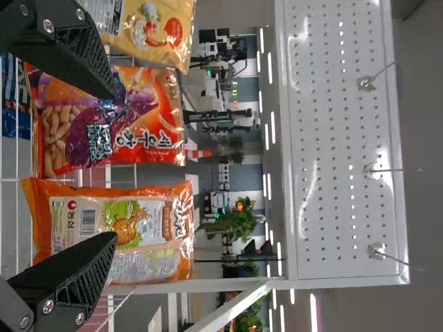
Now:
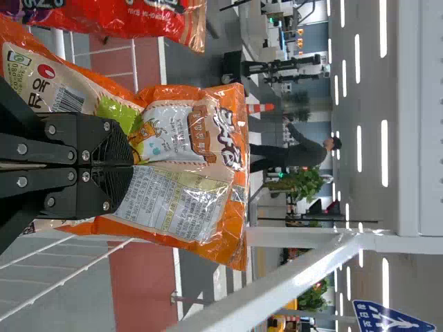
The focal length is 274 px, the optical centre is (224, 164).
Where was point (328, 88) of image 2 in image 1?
[259, 136]
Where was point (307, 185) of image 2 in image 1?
[242, 225]
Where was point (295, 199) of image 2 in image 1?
[230, 239]
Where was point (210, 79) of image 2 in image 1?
hidden
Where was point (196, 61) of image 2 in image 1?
hidden
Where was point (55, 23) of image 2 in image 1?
[100, 159]
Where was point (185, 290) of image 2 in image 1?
out of view
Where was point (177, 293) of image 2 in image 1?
out of view
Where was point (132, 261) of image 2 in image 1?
hidden
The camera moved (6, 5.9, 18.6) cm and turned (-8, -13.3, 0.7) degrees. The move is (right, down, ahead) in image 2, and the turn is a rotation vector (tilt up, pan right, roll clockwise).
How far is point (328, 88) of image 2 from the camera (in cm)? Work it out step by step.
In image 1: (259, 136)
Lens distortion: small
Without the rotation = (259, 136) rotated by (8, 13.3, -0.7) degrees = (328, 93)
Disparity in y = 93 - 88 = 5 px, too small to triangulate
Estimated depth ~ 646.3 cm
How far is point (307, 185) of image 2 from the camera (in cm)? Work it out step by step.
In image 1: (242, 225)
Lens distortion: small
Without the rotation = (242, 225) rotated by (8, 13.3, -0.7) degrees = (308, 187)
Disparity in y = 187 - 185 = 2 px, too small to triangulate
Estimated depth ~ 621.2 cm
